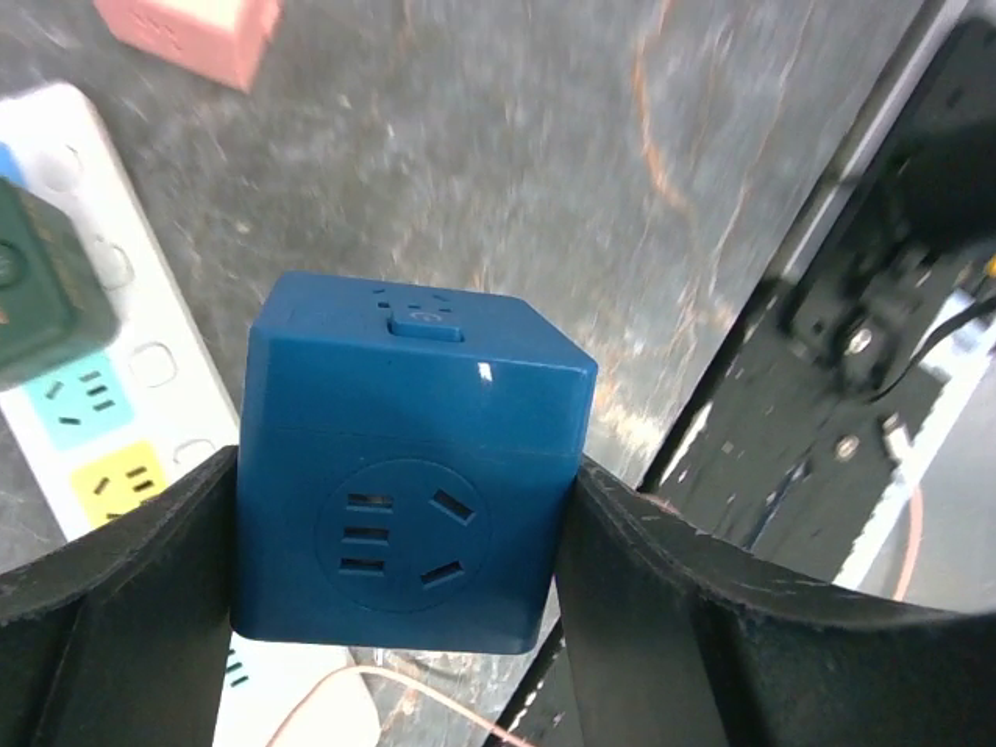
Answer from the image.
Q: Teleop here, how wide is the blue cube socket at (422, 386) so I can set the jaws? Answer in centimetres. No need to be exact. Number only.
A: 6
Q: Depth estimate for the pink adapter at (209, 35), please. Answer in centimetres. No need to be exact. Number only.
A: 25
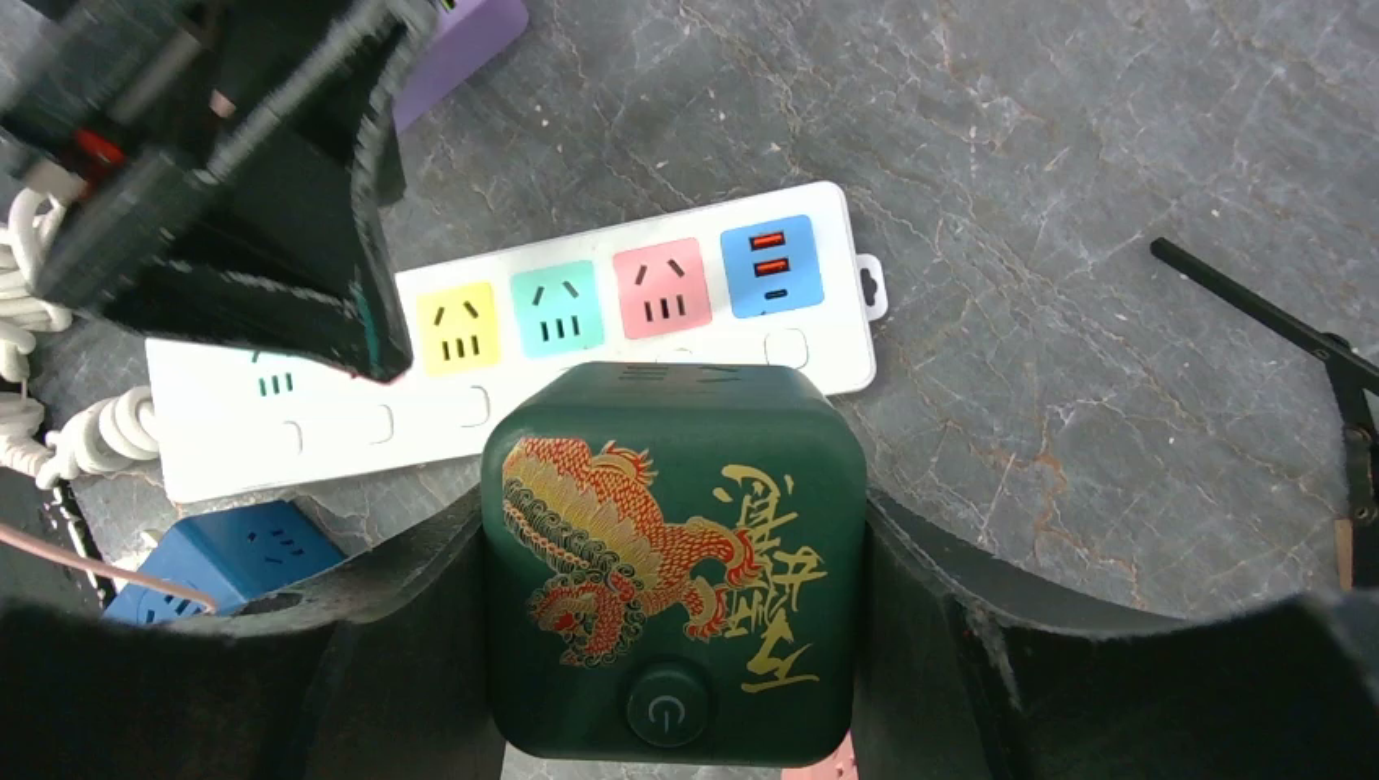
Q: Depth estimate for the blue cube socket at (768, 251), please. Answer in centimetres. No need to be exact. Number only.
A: 26
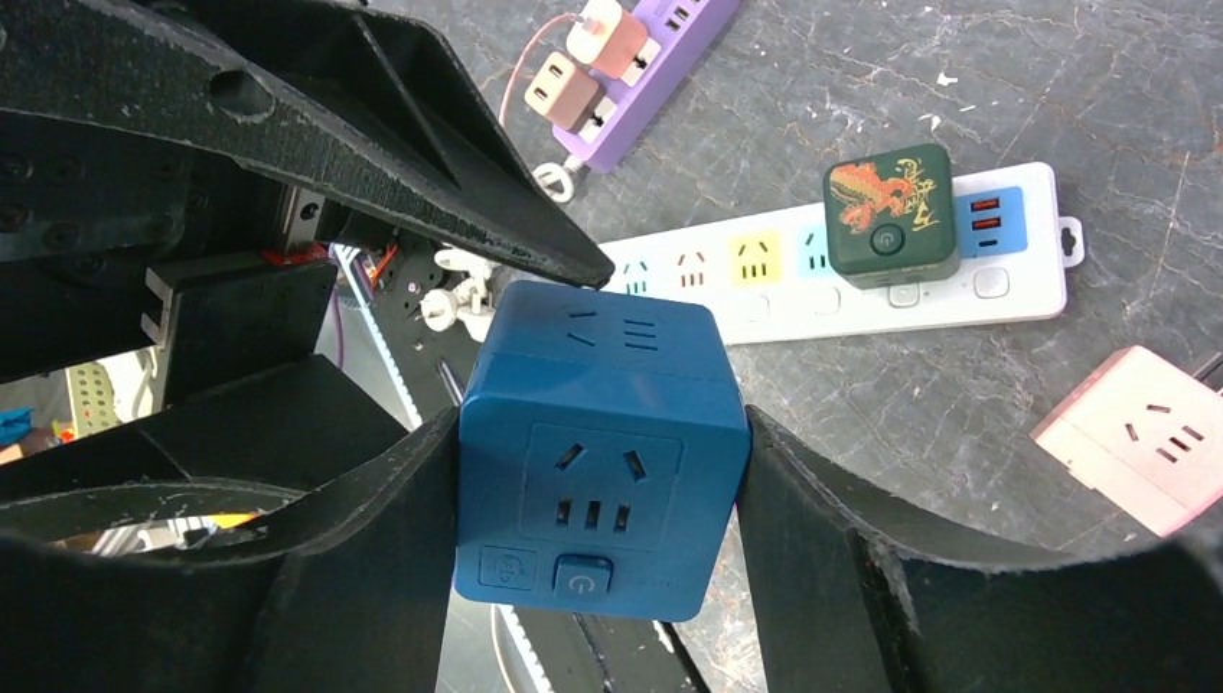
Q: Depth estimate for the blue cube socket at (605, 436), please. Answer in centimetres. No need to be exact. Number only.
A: 12
